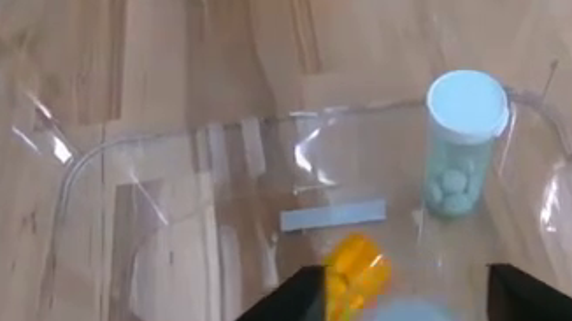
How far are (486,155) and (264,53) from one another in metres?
0.137

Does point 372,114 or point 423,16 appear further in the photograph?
point 423,16

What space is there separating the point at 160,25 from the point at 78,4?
0.052 meters

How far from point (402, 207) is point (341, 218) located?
0.025 metres

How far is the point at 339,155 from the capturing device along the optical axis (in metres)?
0.245

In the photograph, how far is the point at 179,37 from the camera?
0.299 metres

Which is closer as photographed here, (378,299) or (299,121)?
(378,299)

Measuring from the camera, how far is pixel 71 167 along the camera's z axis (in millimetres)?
265

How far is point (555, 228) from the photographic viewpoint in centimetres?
21.0

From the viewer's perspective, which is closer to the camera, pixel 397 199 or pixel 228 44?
pixel 397 199

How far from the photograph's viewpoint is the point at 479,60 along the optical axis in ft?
0.860

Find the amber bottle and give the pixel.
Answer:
(353, 276)

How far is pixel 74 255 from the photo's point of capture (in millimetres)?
239

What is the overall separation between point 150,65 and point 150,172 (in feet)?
0.207

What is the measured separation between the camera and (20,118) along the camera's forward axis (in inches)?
11.24

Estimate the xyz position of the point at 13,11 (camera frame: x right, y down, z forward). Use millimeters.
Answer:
(-144, -79, 330)

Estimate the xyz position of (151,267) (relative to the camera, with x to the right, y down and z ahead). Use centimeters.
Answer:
(-5.2, 4.2, 23.0)

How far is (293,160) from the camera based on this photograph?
24.7 cm
